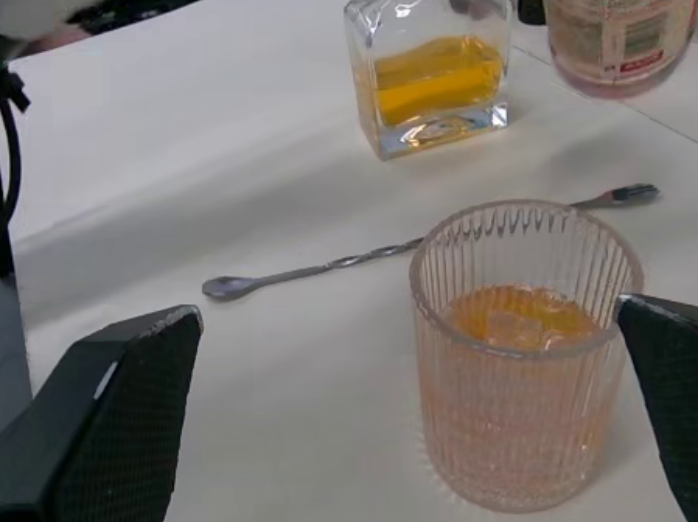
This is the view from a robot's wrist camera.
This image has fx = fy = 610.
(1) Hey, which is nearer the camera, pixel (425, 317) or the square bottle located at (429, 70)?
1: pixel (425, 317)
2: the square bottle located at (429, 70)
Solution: 1: pixel (425, 317)
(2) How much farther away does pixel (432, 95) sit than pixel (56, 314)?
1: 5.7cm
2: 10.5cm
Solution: 1: 5.7cm
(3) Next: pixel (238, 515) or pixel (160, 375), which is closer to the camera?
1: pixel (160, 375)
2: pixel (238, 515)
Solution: 1: pixel (160, 375)
